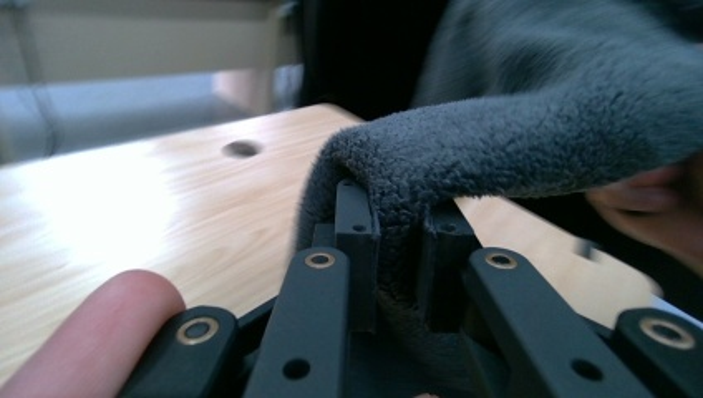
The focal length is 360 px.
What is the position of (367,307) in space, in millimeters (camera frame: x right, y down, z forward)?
(4, 25, 82)

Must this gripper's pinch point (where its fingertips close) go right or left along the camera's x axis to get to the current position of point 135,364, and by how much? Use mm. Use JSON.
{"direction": "left", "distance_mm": 42}

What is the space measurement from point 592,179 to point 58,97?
1954 mm

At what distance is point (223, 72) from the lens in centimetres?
170.5

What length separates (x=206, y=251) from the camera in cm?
35.4

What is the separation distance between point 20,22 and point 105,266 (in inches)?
50.96

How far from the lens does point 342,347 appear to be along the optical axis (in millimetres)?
52

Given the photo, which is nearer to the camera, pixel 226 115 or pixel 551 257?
pixel 551 257

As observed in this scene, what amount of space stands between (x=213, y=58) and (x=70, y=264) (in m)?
1.54

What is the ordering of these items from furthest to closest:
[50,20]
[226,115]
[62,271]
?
[226,115] > [50,20] > [62,271]

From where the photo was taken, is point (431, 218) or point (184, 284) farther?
point (184, 284)

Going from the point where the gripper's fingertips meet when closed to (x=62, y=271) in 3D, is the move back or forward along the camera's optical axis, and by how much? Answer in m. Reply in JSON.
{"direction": "forward", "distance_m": 0.194}

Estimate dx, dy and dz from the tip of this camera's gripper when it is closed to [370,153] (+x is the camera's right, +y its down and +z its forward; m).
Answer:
(-0.005, -0.015, -0.012)

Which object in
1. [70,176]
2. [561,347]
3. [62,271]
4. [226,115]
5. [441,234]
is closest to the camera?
[561,347]

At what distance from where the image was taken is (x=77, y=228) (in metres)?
0.35

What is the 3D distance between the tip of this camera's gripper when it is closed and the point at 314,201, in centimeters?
2.4

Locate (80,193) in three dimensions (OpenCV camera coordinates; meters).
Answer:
(-0.295, -0.007, 0.388)

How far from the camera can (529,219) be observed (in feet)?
1.67

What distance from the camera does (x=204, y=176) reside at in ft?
1.50

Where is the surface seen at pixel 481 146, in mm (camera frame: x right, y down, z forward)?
(33, -13, 91)

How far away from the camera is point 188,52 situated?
153.1cm

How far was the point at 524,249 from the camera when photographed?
45.1cm

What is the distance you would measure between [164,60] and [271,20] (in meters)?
0.54

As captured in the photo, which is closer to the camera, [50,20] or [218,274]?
[218,274]

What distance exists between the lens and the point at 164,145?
50.0cm

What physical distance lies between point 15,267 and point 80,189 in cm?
11.6
